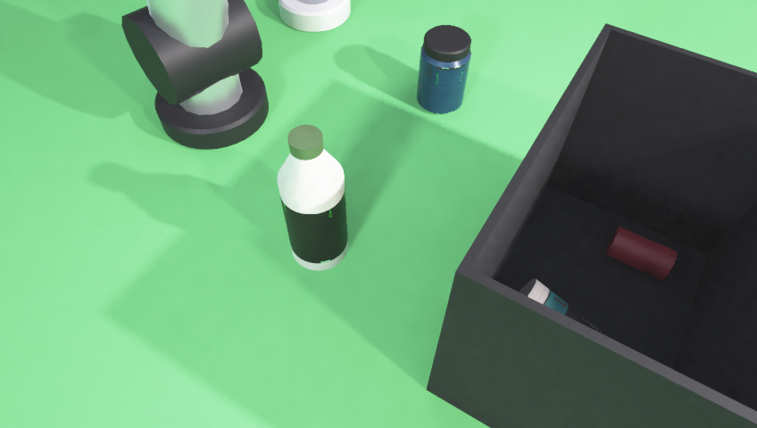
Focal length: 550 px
**Report the depth value at the jar at (444, 69). A rough figure will do.**
Estimated at 0.67 m.

**Checking: how far is the bottle at (313, 201) from my camera right now? A rough figure will do.**
Estimated at 0.49 m.

**Can you tell me which is farther away, the spot at pixel (462, 70) or the cylinder at (641, 253)?**
The spot at pixel (462, 70) is more distant.

